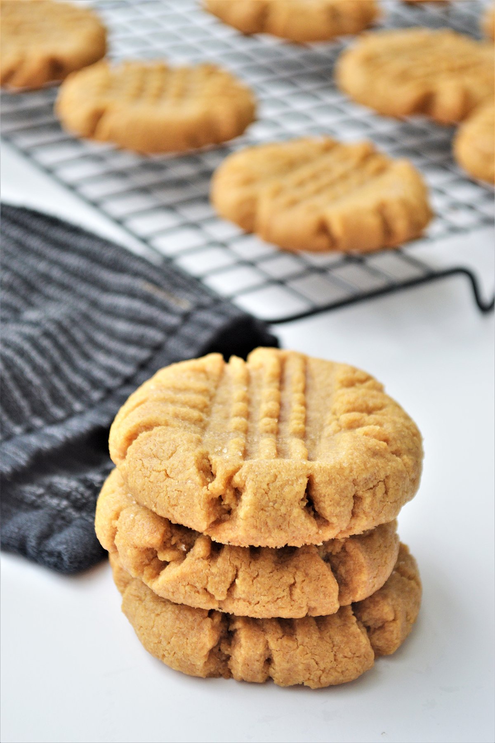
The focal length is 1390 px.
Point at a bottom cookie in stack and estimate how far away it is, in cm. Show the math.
Position in the image: (274, 638)
Endpoints: (136, 634), (410, 629)
Span in the image = √((410 − 136)² + (634 − 629)²) = 274 px
Actual span ≈ 5.6 cm
Distance = focal length × actual span ÷ span in the image = 1390 × 5.6 ÷ 274 = 28.4 cm
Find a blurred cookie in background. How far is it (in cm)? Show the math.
Position in the image: (322, 195)
Endpoints: (212, 184), (429, 207)
Span in the image = √((429 − 212)² + (207 − 184)²) = 218 px
Actual span ≈ 6.8 cm
Distance = focal length × actual span ÷ span in the image = 1390 × 6.8 ÷ 218 = 43.4 cm
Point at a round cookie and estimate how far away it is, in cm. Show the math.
Position in the image: (268, 449)
Endpoints: (110, 438), (421, 460)
Span in the image = √((421 − 110)² + (460 − 438)²) = 312 px
Actual span ≈ 6.3 cm
Distance = focal length × actual span ÷ span in the image = 1390 × 6.3 ÷ 312 = 28.1 cm
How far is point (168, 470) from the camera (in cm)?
27.2
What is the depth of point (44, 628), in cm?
29.7
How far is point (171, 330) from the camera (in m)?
0.38
